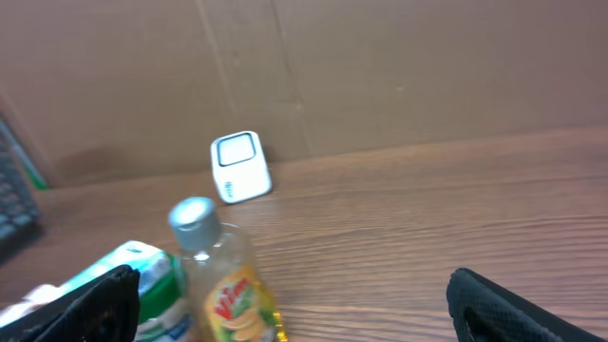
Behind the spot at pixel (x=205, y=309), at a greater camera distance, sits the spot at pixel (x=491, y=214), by 15.4 centimeters.
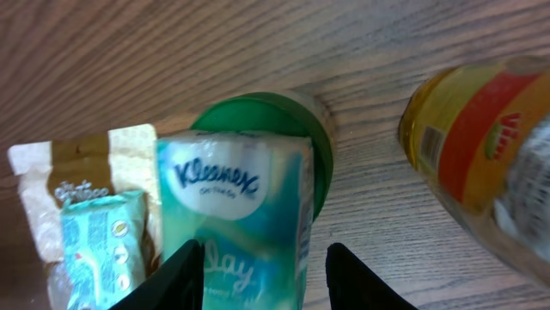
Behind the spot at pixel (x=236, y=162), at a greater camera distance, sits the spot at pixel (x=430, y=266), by 10.0 centimeters.
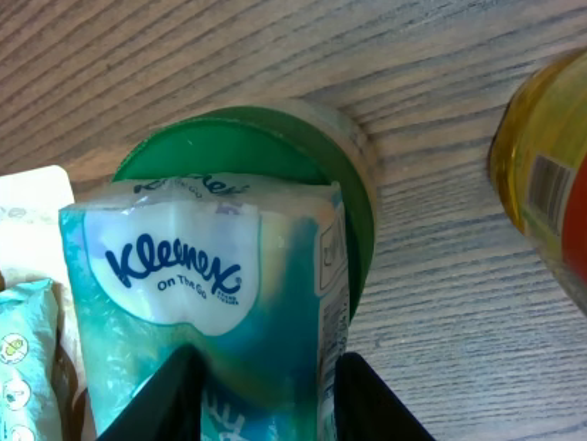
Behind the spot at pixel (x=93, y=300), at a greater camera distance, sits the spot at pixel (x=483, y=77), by 7.0 centimeters.
